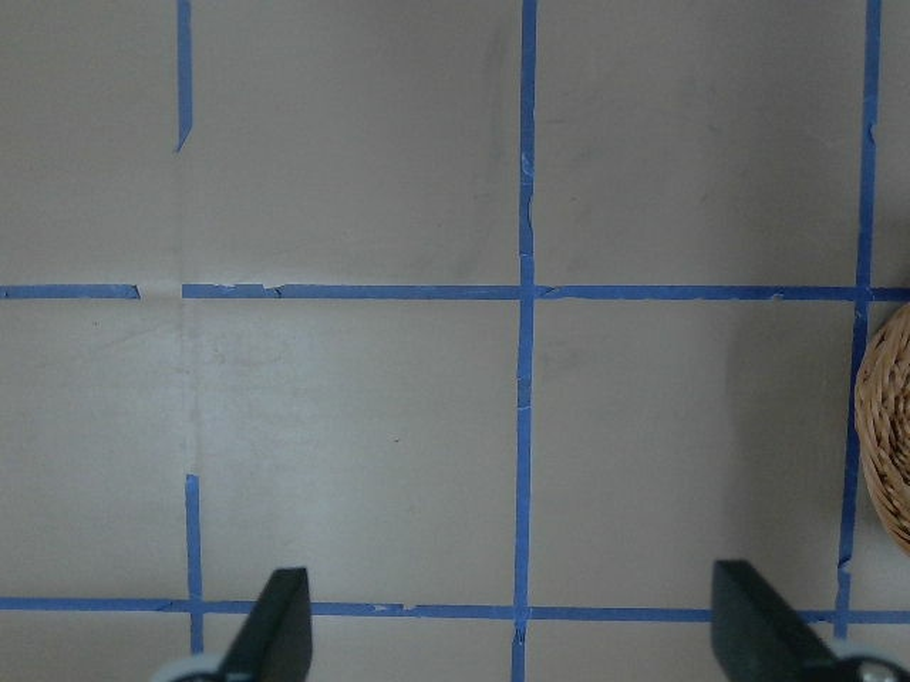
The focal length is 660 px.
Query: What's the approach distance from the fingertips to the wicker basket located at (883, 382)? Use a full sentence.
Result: Moving straight along its axis, the tool tip reaches the level of the wicker basket located at (883, 382) after 24.5 cm.
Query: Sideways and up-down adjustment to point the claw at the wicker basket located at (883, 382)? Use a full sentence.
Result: To center the wicker basket located at (883, 382) on the tool axis, the gripper moves 24.5 cm to the right and 0.8 cm up.
